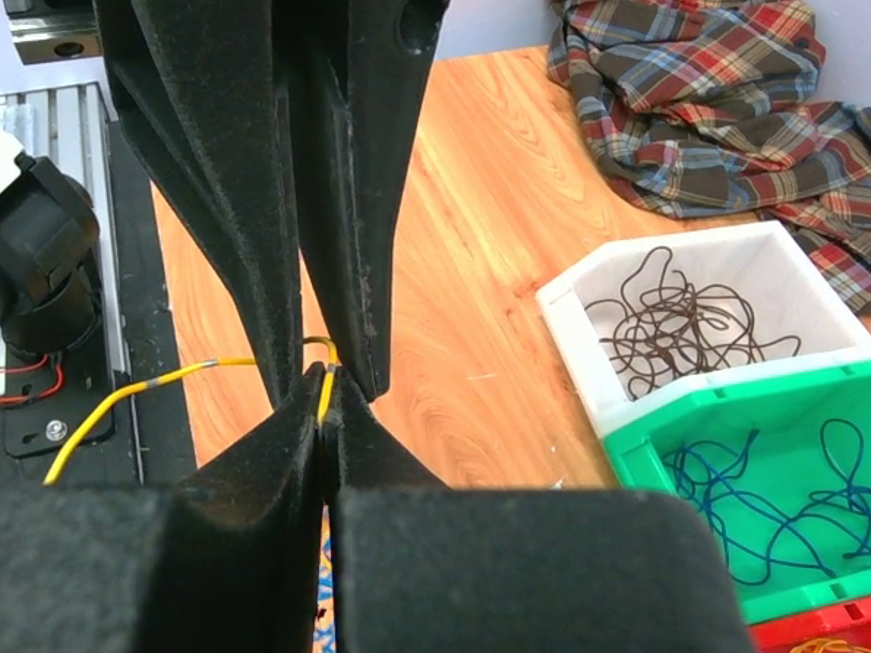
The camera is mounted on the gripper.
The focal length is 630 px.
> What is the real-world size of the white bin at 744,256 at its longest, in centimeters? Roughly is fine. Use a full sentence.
The physical length of the white bin at 744,256 comes to roughly 19 centimeters.
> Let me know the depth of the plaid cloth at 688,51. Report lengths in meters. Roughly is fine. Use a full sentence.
The plaid cloth at 688,51 has a depth from the camera of 0.63 meters.
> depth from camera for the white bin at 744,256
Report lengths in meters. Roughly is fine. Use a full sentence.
The white bin at 744,256 has a depth from the camera of 0.47 meters.
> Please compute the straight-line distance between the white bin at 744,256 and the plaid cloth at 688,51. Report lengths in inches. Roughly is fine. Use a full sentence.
A straight line from the white bin at 744,256 to the plaid cloth at 688,51 would be 11 inches long.
